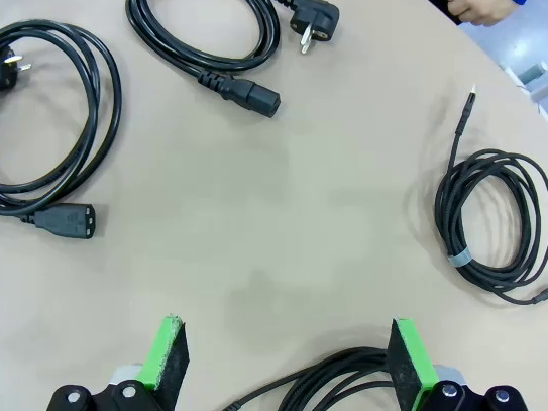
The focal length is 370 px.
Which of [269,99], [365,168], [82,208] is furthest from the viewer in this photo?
[365,168]

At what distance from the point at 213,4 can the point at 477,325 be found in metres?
0.358

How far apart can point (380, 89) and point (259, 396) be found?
0.852 ft

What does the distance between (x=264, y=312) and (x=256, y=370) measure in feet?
0.138

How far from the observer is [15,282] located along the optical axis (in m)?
0.221

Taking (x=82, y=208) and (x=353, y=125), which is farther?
(x=353, y=125)

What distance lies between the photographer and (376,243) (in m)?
0.267

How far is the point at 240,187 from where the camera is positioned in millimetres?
258

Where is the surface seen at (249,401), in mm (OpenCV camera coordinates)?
(-18, 139, 235)

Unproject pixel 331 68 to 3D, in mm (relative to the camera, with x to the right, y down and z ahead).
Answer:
(47, -113, 285)

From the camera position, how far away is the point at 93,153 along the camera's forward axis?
0.805 feet

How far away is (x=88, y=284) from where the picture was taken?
0.231 metres

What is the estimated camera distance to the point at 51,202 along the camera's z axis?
229 mm

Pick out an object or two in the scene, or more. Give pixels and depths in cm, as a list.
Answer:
- thin coil (328, 388): 24.2 cm

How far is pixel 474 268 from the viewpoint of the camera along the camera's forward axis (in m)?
0.260

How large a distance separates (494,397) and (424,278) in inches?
7.79

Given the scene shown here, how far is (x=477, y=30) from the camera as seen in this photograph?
4.689 feet

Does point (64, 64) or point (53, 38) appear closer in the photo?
point (53, 38)
